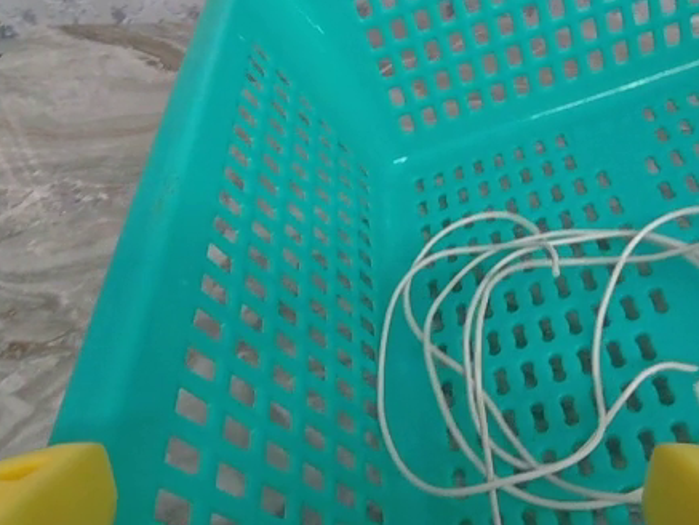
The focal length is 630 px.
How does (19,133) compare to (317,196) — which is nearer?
(317,196)

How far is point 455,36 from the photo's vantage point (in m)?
0.242

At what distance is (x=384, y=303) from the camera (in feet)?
0.720

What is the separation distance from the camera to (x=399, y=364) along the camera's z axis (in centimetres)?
20.7

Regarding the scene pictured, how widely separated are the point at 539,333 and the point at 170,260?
120 millimetres

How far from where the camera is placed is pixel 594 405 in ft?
0.588

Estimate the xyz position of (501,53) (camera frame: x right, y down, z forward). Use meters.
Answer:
(0.060, -0.083, 0.245)

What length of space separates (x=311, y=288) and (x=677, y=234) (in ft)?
0.398

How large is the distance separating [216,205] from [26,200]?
0.574ft

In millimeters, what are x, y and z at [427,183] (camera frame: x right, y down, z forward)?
(33, -33, 260)

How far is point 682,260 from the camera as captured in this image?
0.196 m

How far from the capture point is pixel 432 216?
0.810ft

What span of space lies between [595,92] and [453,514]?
0.577 feet

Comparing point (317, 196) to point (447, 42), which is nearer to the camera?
point (317, 196)

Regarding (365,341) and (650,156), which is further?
(650,156)

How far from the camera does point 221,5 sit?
209 mm

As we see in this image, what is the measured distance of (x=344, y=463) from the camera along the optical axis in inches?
6.62
